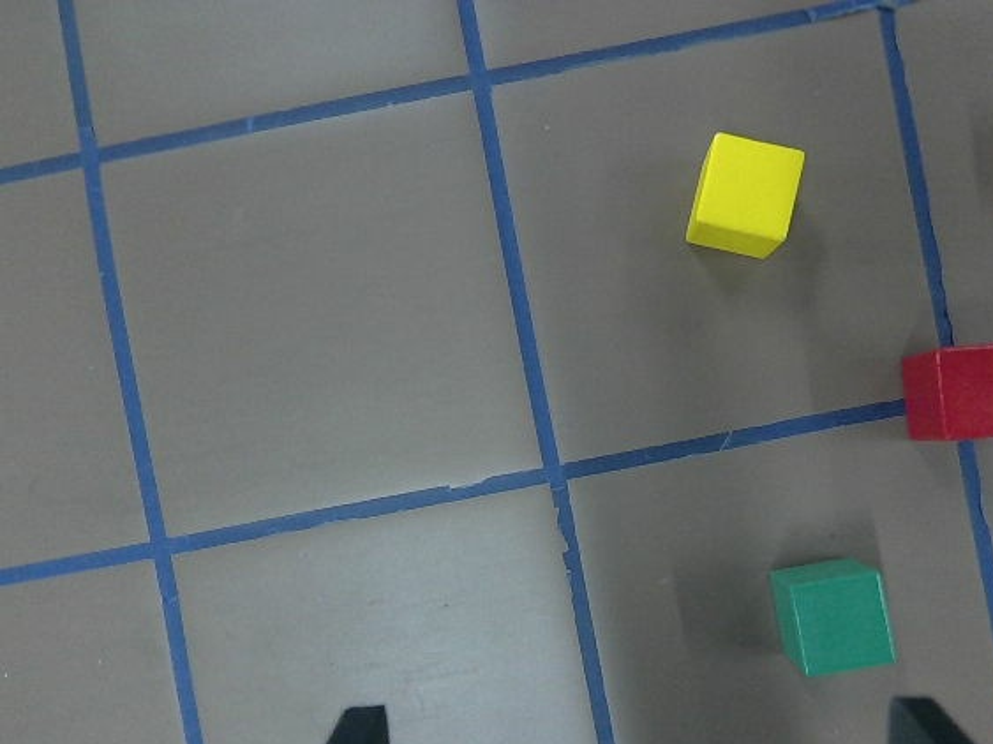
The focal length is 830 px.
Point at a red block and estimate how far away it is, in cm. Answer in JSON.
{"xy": [965, 392], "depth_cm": 43.1}
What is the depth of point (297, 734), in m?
0.485
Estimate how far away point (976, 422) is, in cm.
43.3
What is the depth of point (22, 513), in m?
0.484
